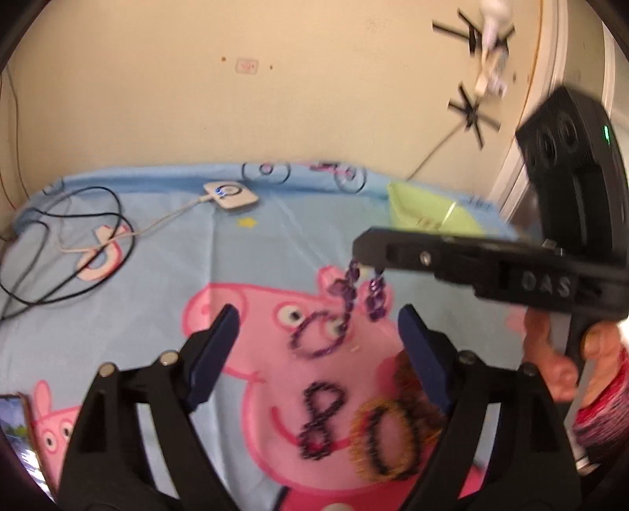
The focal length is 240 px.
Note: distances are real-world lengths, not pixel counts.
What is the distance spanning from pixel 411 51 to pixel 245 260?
471 mm

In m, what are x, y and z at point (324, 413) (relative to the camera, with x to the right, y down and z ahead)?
(0.005, 0.125, 0.154)

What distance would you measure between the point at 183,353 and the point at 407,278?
11.10 inches

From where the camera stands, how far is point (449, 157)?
510 mm

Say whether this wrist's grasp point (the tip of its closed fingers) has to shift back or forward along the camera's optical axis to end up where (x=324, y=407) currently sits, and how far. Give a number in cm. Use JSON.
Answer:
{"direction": "forward", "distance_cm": 2.9}

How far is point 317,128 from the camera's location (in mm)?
394

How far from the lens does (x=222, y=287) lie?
9.01 inches

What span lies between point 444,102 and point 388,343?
50.1 cm

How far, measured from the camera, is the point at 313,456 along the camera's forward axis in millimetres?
126

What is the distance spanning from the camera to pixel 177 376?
0.06 metres

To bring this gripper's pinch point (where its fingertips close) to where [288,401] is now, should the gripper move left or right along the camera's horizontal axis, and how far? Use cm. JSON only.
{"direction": "left", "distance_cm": 2.2}

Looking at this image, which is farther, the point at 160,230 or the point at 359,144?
the point at 359,144

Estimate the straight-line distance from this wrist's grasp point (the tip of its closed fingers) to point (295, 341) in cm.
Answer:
8.7

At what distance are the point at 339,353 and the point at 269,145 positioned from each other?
34.8 centimetres

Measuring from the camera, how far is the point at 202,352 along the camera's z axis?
7.5 cm

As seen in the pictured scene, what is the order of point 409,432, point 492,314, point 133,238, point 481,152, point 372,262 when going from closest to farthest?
point 372,262 < point 409,432 < point 133,238 < point 492,314 < point 481,152

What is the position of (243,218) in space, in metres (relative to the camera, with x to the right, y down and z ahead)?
(-0.104, -0.044, 0.327)

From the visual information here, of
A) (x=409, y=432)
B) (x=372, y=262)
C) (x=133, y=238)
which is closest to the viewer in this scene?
(x=372, y=262)

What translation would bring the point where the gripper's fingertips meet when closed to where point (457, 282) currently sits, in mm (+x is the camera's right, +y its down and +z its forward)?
(56, -22, -45)

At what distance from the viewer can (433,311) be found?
26.3 cm

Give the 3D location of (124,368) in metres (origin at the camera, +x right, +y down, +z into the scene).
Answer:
(-0.158, 0.097, 0.133)

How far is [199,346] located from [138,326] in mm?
152

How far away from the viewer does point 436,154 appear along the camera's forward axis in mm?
494

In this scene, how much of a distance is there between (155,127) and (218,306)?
1.049 feet

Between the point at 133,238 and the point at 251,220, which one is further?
the point at 251,220

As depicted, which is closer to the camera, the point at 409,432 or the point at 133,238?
the point at 409,432

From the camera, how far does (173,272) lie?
0.740ft
